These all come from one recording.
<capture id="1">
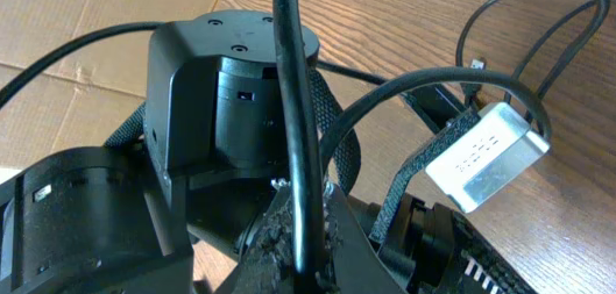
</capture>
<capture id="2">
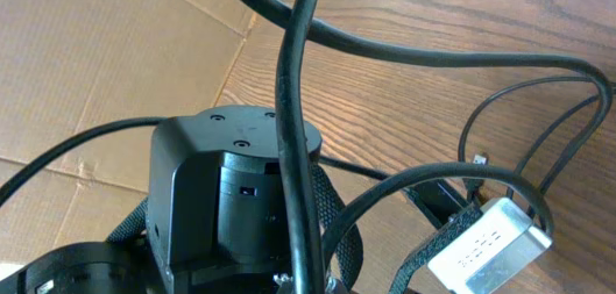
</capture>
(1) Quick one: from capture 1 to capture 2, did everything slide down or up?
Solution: down
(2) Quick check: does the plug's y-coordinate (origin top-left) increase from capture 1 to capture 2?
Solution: yes
